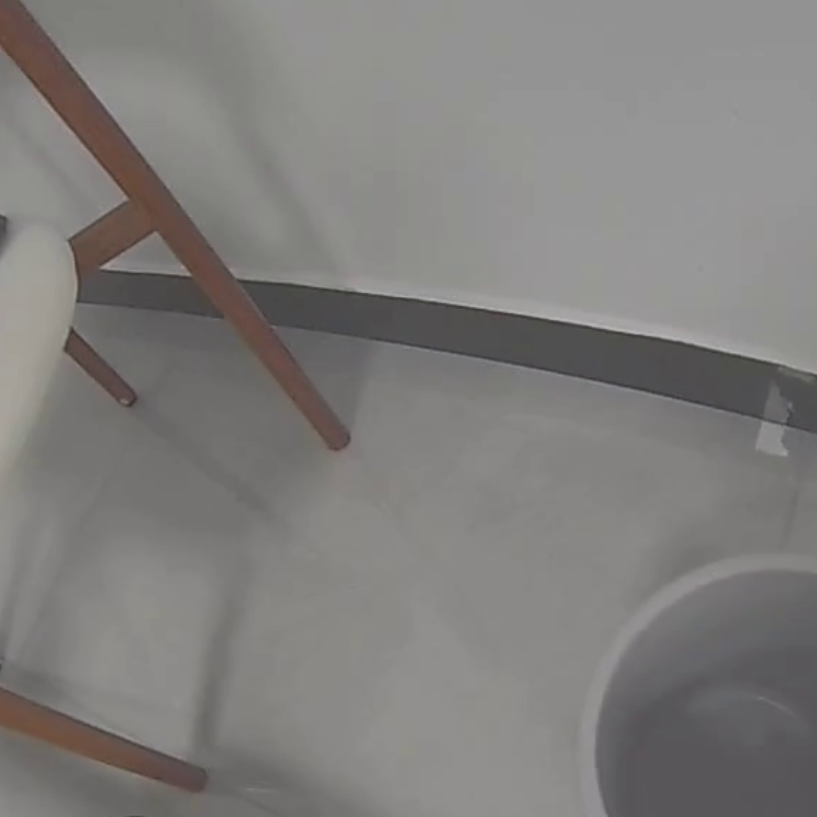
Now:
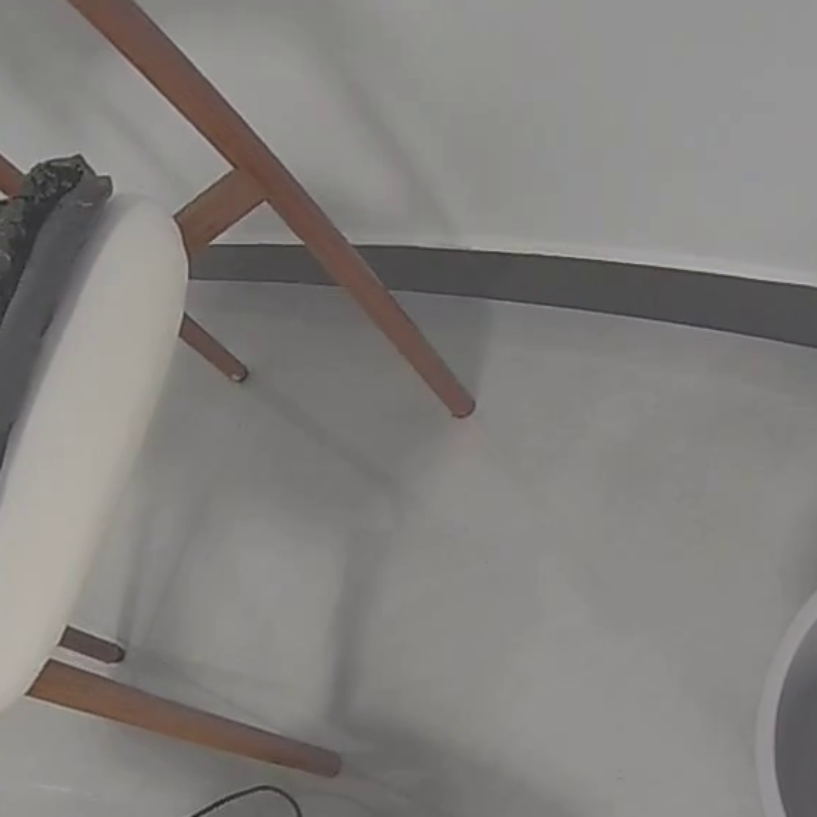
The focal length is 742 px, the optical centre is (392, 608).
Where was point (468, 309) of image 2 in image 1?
[348, 348]
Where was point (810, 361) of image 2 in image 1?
[674, 411]
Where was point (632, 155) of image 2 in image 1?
[512, 210]
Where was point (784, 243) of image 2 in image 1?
[652, 299]
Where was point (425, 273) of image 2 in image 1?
[313, 313]
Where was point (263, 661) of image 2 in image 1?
[135, 687]
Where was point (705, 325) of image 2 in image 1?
[576, 374]
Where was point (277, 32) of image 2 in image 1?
[183, 69]
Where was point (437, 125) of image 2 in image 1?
[330, 170]
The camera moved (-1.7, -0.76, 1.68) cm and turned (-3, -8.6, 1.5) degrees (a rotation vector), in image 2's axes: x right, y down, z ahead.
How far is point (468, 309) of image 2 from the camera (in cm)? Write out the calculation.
In image 1: (348, 348)
Lens distortion: too large to triangulate
Depth ≈ 76.0 cm
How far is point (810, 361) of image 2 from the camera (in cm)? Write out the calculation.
In image 1: (674, 411)
Lens distortion: too large to triangulate
Depth ≈ 59.7 cm
